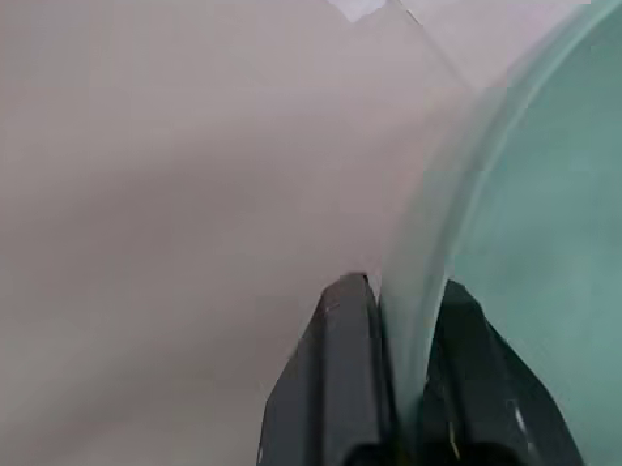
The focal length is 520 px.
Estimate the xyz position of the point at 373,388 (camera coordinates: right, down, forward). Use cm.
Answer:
(0.7, 1.8, 6.1)

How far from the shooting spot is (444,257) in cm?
6.5

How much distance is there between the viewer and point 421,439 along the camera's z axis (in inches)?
2.46

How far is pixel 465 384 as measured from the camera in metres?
0.06

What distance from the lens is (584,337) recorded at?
128mm

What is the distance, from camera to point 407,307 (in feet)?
0.22

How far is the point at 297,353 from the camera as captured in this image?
0.07m

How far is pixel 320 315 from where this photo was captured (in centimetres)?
7.3

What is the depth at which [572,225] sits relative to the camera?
0.393 feet

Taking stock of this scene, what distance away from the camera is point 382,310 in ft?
0.24

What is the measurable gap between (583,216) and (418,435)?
82 millimetres

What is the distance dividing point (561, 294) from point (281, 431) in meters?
0.09

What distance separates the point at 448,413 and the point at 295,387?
0.02m

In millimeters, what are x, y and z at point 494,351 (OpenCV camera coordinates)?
(24, 15, 66)

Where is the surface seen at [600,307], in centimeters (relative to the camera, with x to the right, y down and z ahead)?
(7.3, 1.9, 12.7)
